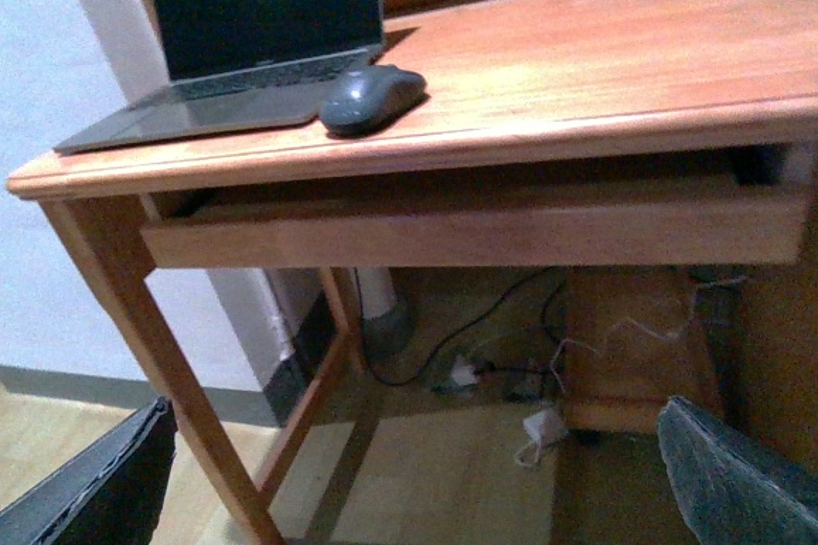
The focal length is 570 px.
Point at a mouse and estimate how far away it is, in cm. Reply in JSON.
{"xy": [368, 96], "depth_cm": 39.7}
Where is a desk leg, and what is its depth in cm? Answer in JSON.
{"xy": [98, 230], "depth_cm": 58.9}
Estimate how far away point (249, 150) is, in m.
0.441
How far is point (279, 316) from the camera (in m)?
1.202
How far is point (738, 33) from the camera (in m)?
0.409
